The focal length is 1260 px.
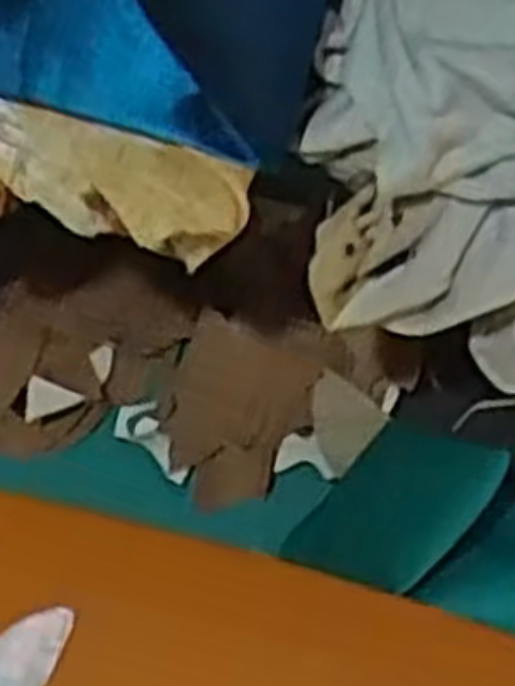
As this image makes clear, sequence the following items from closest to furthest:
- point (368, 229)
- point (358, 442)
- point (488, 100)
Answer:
point (488, 100), point (368, 229), point (358, 442)

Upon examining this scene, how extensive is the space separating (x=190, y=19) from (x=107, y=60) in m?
0.093

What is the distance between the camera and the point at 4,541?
24.54 inches

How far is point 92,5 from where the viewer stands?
0.552 m

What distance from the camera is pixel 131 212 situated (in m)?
0.562

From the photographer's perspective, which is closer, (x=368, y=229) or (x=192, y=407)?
(x=368, y=229)

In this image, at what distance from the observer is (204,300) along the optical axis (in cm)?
81.8

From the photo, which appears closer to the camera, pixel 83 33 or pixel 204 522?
pixel 83 33

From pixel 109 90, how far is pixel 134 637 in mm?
255

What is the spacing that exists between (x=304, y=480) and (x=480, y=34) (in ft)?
1.097

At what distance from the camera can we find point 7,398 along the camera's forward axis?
0.791 meters

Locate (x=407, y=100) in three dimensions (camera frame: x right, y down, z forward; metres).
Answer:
(0.061, -0.098, 0.520)

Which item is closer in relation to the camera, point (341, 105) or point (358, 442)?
point (341, 105)

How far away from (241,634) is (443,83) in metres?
0.274

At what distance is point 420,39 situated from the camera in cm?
52.3

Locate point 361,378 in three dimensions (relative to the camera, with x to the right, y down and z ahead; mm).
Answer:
(65, 22, 788)

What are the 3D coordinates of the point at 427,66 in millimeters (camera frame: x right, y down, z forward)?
(69, -110, 514)

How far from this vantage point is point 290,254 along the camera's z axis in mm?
809

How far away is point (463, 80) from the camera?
0.508 metres

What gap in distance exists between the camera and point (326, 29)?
547 mm

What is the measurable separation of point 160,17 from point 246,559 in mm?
277

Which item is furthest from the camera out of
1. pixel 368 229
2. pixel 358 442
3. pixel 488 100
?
pixel 358 442

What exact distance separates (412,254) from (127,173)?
12.9 centimetres
